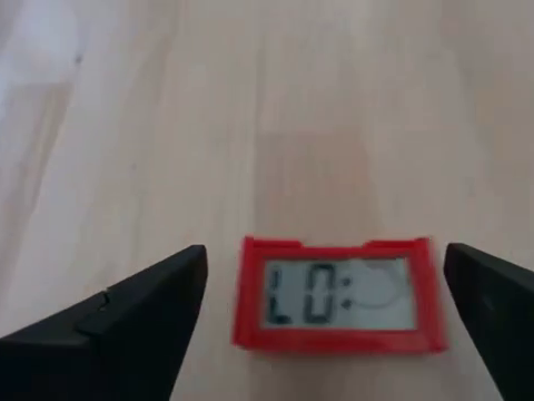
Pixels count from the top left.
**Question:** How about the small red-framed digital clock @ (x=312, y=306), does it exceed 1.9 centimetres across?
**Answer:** Yes

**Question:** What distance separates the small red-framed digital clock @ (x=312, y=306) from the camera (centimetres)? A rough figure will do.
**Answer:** 12 centimetres

